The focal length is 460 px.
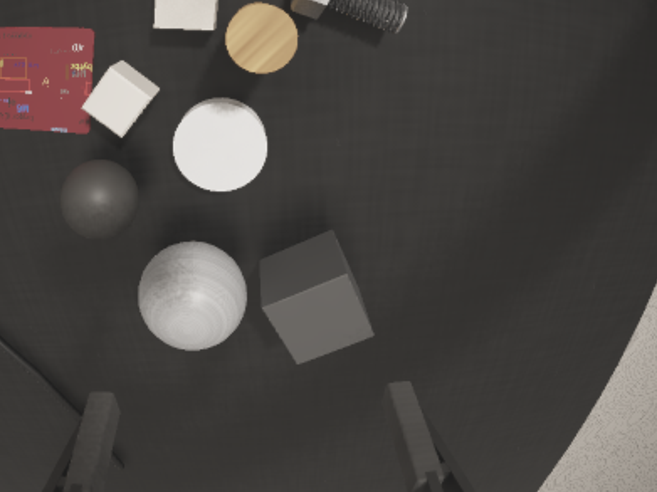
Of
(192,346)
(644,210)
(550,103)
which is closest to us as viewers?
(192,346)

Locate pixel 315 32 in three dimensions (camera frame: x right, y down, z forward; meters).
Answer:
(-0.004, -0.099, 0.200)

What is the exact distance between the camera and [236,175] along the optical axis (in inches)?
8.59

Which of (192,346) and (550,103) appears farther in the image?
(550,103)

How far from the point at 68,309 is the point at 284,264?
144mm

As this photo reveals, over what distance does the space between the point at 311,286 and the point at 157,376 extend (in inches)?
5.94

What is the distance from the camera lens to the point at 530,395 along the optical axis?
37.2 centimetres

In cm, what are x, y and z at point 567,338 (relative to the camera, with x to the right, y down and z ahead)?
(19.7, 7.3, 34.0)

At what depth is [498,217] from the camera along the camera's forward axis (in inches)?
10.57

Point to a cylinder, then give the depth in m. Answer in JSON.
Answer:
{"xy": [261, 37], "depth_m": 0.148}

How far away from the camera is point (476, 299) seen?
0.300 meters

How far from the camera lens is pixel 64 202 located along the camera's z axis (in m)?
0.186

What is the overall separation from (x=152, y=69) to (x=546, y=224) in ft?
0.813

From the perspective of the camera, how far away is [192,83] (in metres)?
0.202

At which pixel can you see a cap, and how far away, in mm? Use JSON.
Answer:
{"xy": [220, 145], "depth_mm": 209}

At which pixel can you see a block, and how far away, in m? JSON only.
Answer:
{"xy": [120, 98], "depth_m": 0.177}

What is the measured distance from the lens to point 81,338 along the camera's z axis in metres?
0.269

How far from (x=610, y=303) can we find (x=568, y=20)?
225 mm

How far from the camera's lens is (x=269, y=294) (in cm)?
22.7

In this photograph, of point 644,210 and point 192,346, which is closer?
point 192,346

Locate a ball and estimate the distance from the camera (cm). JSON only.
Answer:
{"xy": [192, 296], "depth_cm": 20.3}

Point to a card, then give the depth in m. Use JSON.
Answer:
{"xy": [21, 78], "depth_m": 0.181}
